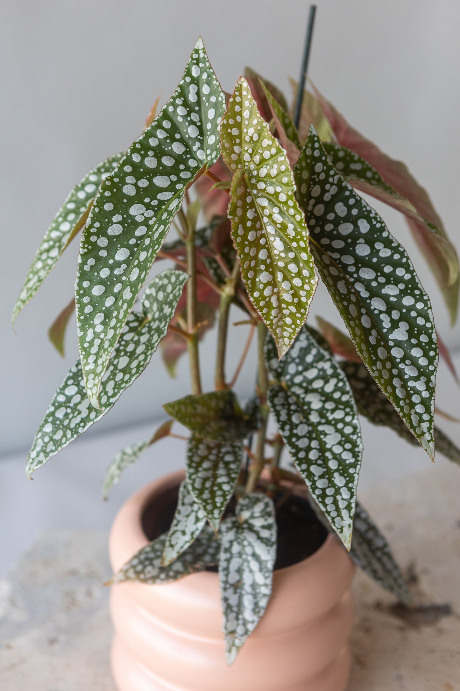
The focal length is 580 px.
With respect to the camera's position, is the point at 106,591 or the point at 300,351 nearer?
the point at 300,351

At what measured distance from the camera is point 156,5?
3.50ft

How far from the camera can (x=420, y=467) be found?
4.56ft

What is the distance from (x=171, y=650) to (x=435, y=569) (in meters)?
0.60

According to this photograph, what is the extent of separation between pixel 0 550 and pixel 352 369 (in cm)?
81

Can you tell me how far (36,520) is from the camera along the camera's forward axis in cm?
120

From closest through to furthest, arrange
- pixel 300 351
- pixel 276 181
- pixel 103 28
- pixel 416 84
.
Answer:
pixel 276 181 < pixel 300 351 < pixel 103 28 < pixel 416 84

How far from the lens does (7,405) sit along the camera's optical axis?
1316 millimetres

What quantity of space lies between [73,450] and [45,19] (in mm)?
894

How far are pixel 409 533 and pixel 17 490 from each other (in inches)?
32.7

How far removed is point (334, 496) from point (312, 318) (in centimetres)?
112

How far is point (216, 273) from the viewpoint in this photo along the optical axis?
2.34 ft

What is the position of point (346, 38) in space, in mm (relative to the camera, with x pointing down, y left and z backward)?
(-674, -256, -1281)

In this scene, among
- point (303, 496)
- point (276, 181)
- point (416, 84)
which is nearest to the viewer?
point (276, 181)

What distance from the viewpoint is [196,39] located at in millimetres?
1167

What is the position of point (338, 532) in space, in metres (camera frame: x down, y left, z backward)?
(0.17, -0.10, -0.52)

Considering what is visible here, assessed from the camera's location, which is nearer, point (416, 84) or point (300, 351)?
point (300, 351)

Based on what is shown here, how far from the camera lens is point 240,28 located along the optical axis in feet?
3.81

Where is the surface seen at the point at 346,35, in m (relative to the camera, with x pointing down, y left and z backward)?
(-0.68, -0.25, -1.28)

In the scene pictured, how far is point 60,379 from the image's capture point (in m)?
1.36

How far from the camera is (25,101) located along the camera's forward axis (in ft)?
3.47

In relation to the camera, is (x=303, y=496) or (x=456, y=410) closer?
(x=303, y=496)

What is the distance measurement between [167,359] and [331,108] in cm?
45
